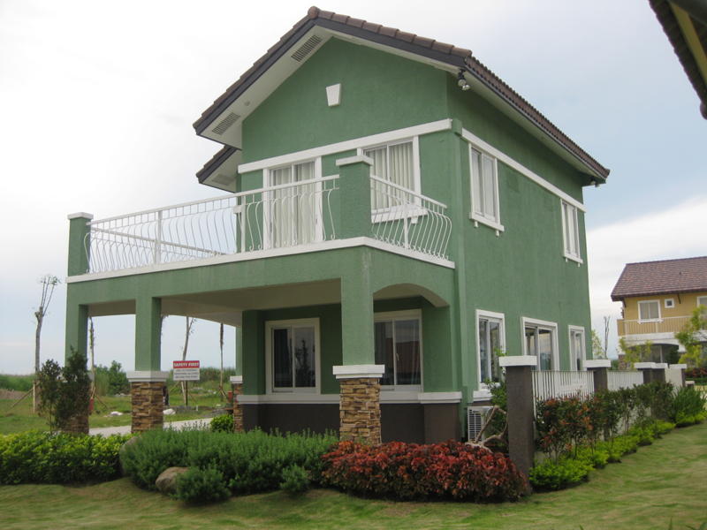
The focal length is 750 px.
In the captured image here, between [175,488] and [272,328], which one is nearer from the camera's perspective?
[175,488]

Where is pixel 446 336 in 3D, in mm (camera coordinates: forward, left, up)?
(13508, -1677, -1279)

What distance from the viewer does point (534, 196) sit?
1777cm

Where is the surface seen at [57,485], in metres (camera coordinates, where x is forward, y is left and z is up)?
(12.80, 5.05, -3.76)

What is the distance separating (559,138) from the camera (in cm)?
1784

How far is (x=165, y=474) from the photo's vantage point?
1141 centimetres

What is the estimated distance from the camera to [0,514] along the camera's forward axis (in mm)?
11156

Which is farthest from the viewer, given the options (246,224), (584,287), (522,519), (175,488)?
(584,287)

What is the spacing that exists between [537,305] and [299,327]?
5.58 meters

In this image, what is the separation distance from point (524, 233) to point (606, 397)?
4822 mm

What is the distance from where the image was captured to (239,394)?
1775 cm

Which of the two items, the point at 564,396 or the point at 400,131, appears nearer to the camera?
the point at 564,396

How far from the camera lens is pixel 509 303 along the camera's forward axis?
52.1 ft

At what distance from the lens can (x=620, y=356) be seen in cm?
4131

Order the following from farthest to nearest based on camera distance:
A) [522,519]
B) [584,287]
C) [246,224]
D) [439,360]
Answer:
[584,287] > [246,224] > [439,360] > [522,519]

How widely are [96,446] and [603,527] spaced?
334 inches

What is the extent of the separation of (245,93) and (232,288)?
5.01 metres

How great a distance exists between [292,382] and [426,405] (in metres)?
3.67

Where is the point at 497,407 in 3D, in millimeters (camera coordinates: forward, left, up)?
(11656, -2229, -2215)

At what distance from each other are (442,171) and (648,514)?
7119 millimetres

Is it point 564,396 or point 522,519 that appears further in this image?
point 564,396

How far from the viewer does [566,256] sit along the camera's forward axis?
19469 millimetres

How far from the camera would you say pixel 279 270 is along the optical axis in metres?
12.5
